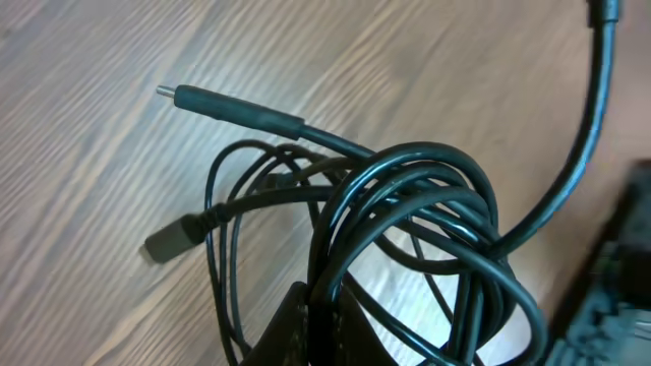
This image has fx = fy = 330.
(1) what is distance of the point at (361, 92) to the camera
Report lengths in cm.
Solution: 33.5 centimeters
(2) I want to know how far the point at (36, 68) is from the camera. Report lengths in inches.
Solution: 10.8 inches
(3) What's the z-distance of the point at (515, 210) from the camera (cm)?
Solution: 36.7 centimeters
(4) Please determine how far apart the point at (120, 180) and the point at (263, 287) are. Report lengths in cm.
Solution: 15.6 centimeters
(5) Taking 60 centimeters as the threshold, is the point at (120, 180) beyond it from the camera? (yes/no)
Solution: no
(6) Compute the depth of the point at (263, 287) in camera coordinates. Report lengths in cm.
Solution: 30.3 centimeters
